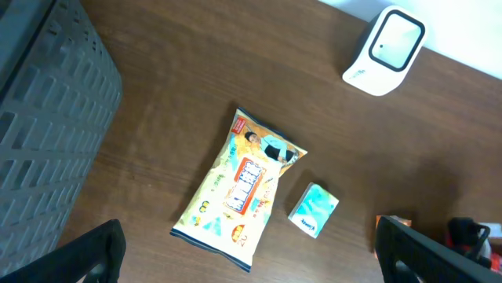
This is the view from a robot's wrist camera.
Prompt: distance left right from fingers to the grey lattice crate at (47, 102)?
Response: About 174 mm to the left, I think.

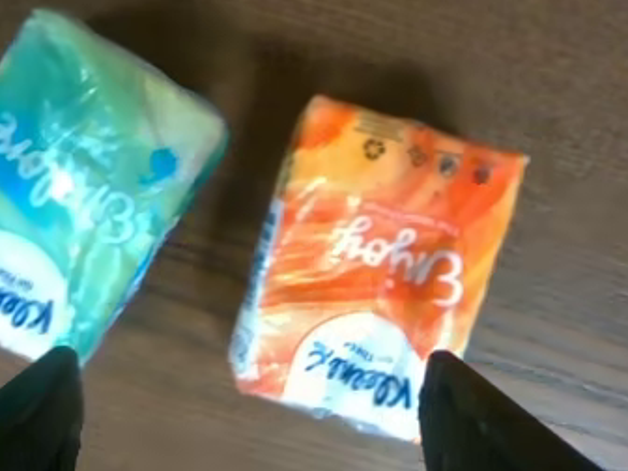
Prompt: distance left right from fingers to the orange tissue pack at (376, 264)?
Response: About 30 mm to the right, I think.

